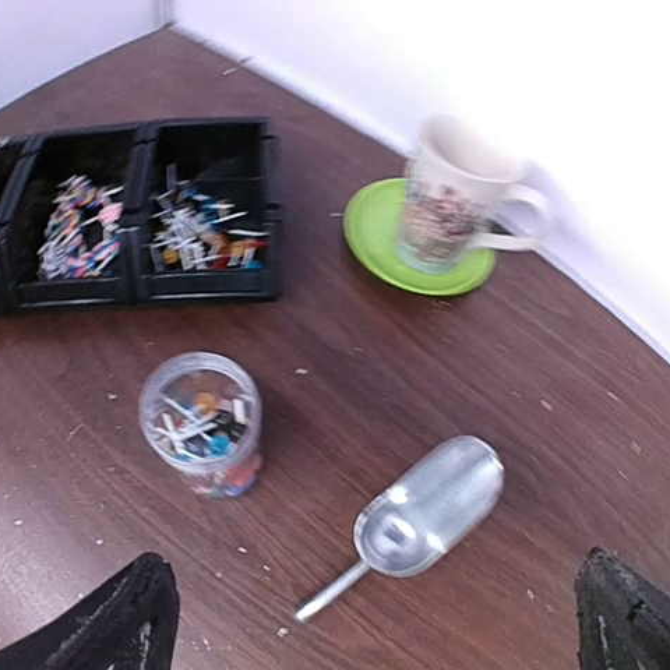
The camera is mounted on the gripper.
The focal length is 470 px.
The side-to-side move that centers the gripper on the silvery curved scoop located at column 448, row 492 is 5.4cm to the right.
In the gripper's forward direction, the gap from the tips to the silvery curved scoop measures 17.6cm.
